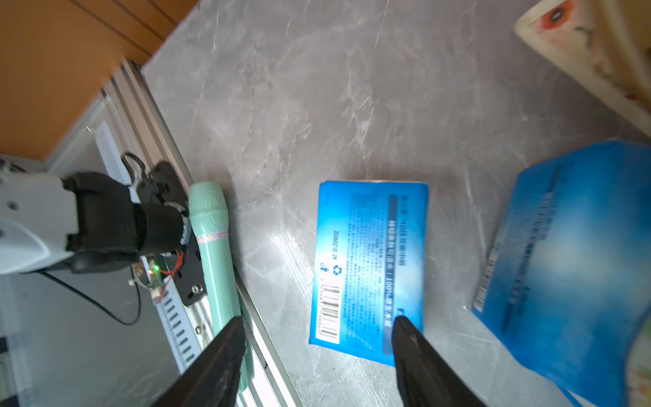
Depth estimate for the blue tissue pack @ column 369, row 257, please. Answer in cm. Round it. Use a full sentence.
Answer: Seen from the camera, the blue tissue pack @ column 369, row 257 lies at a depth of 18 centimetres.
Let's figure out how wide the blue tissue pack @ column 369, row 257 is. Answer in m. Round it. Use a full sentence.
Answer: In reality, the blue tissue pack @ column 369, row 257 is 0.08 metres wide.
